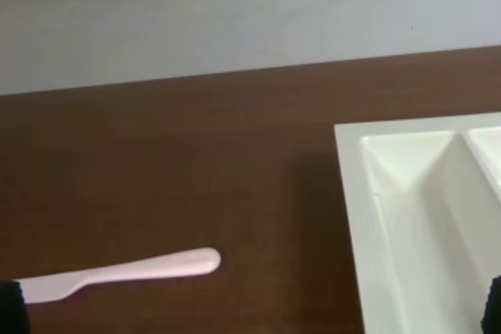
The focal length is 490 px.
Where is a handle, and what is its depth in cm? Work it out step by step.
Position in the image: (193, 263)
Endpoints: (85, 280), (220, 258)
Size in pixels = sqrt((220 - 85)^2 + (280 - 258)^2) = 137 px
Physical size: about 9.3 cm
Distance from the camera = focal length * physical size / size in pixels = 490 * 9.3 / 137 = 33.3 cm
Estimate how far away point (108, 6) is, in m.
0.57
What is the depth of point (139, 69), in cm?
61.1
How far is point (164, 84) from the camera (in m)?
0.60
